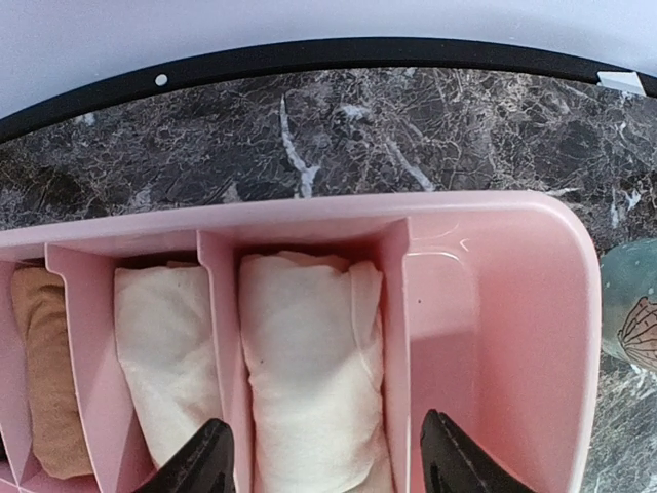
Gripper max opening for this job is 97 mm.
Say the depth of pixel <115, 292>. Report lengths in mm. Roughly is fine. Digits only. 127
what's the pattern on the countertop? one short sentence It's a dark grey marble look with pale, irregular veins.
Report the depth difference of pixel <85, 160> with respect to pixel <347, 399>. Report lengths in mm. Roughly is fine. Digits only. 67
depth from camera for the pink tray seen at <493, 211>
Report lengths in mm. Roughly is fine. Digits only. 96
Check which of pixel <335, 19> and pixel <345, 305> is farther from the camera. pixel <335, 19>
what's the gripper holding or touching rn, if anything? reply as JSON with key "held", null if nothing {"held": null}
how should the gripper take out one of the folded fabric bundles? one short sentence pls Pinch it gently near the top and lift straight up so it doesn't unfold or snag on the dividers.
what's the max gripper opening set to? 97 mm
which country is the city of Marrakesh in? Morocco
